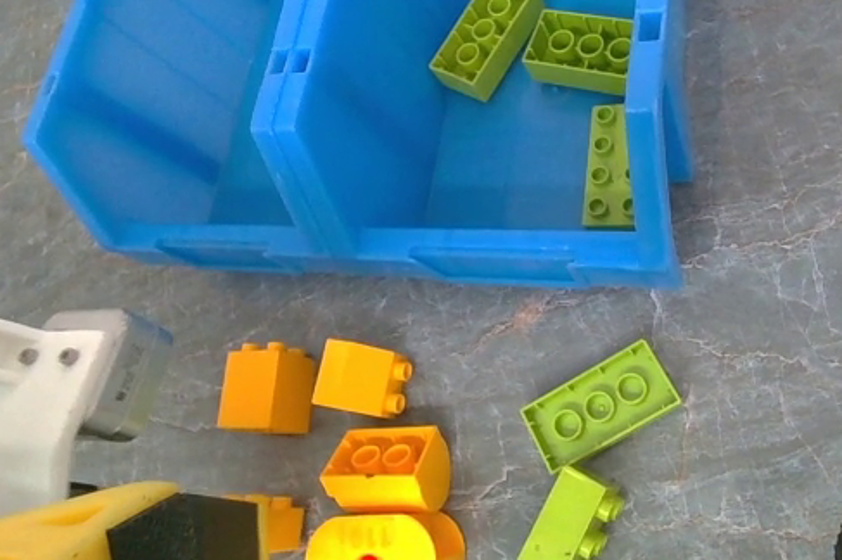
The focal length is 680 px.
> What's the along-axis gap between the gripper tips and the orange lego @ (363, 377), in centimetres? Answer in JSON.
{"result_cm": 19.5}
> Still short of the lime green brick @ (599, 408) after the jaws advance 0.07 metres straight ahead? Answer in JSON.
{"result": true}
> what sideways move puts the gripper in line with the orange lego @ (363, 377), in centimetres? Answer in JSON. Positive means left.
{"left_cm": 7.1}
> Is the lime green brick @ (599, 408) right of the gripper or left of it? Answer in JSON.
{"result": "right"}
